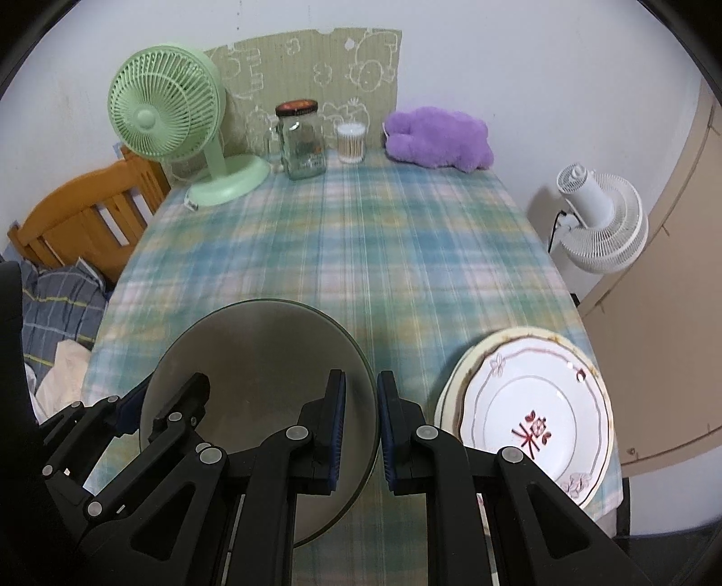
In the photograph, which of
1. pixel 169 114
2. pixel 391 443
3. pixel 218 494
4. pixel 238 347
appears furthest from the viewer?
pixel 169 114

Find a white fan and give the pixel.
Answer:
(596,221)

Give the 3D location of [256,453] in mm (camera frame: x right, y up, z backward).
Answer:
(-32, -45, -73)

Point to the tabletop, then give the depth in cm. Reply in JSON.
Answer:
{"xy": [352, 235], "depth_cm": 37.7}

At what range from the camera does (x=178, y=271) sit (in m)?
0.34

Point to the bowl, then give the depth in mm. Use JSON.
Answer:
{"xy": [257, 352], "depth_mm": 147}

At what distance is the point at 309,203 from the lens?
1.373 feet

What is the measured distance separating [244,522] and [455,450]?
0.192ft

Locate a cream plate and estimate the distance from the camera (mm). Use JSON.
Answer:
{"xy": [456, 374], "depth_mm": 228}

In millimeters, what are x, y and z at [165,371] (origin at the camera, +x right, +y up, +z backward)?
(-107, -35, -124)

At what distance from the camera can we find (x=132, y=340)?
28.1cm

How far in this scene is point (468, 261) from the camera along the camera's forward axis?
0.35 m

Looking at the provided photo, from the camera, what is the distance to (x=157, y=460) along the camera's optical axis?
0.07 metres

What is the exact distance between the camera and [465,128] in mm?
431

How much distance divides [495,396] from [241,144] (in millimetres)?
649

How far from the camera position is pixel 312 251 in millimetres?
360

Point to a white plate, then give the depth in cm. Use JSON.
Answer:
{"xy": [533, 406], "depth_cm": 21.9}

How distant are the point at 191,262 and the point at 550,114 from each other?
0.82 m

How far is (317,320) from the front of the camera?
0.13 m

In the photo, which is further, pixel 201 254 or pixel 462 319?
pixel 201 254

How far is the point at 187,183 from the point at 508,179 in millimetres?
794
